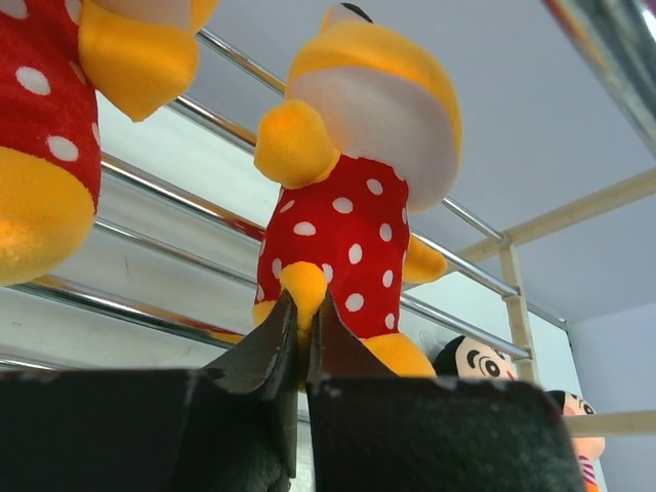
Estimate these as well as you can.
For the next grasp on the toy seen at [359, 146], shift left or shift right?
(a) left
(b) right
(b) right
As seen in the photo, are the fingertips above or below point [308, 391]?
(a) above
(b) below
(a) above
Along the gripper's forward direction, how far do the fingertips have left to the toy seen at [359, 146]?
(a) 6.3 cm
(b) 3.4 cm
(a) 6.3 cm
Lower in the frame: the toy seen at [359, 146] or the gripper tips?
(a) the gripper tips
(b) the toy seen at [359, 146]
(a) the gripper tips
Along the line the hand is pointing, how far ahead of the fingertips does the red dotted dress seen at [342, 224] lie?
2.6 cm
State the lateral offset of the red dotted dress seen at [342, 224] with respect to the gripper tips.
1.1 cm to the right
